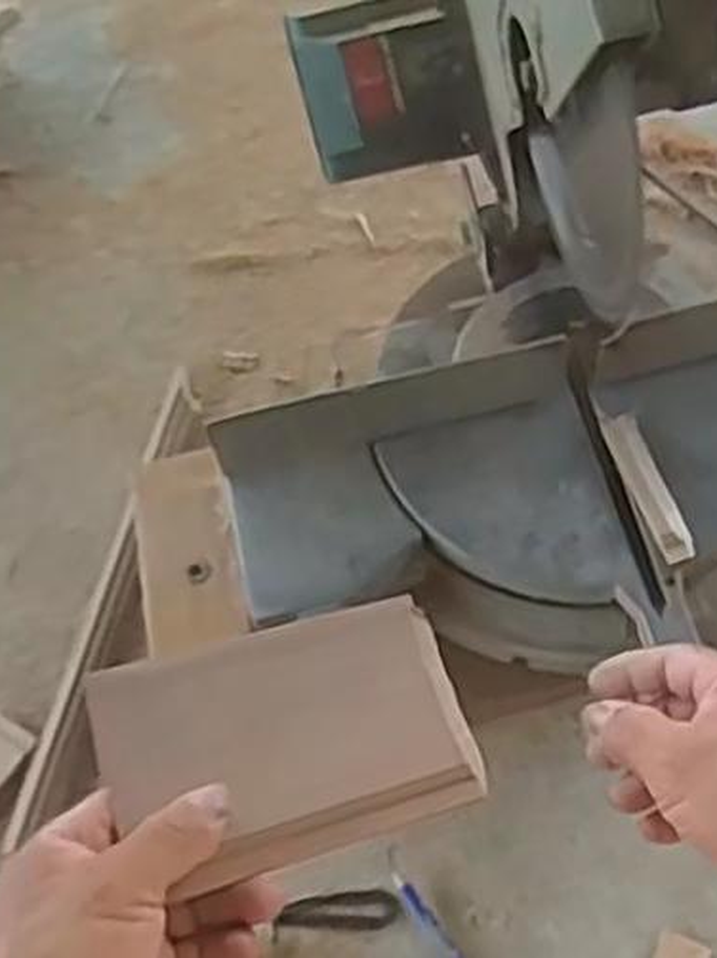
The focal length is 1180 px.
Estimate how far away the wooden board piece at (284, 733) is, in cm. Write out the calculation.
Edge pixels: (110, 808), (456, 692)
Actual span ≈ 15.3 cm
Span in pixels = √((456 − 110)² + (808 − 692)²) = 365 px
Depth = focal length × actual span ÷ span in pixels = 1180 × 15.3 ÷ 365 = 49.5 cm
